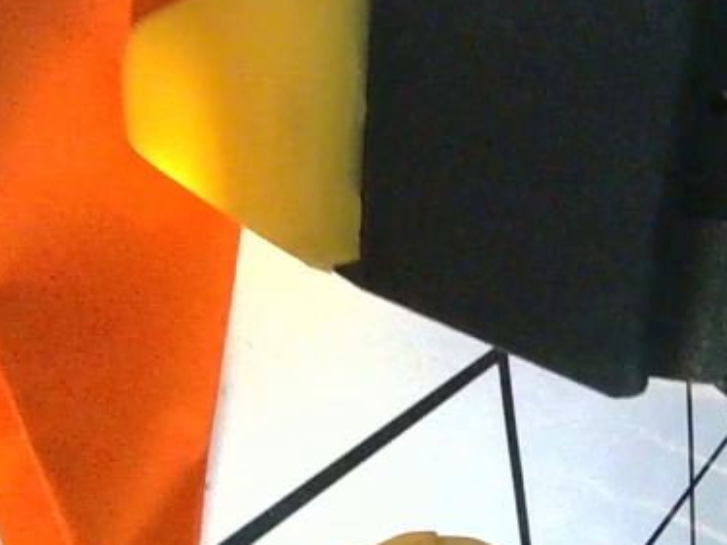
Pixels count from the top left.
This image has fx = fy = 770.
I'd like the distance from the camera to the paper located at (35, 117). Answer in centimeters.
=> 9.1 centimeters.
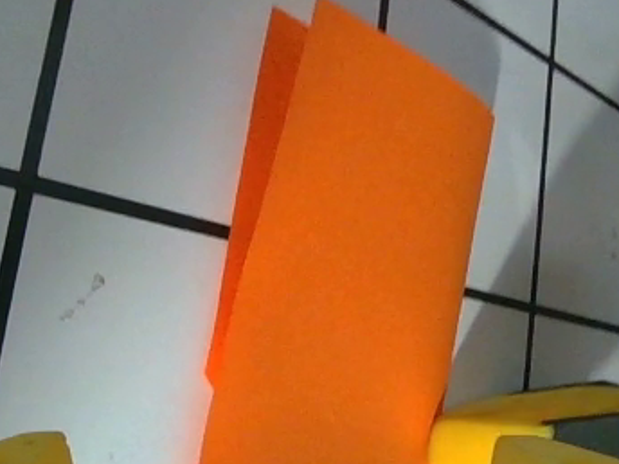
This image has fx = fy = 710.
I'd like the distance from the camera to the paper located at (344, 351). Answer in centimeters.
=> 20.3 centimeters.
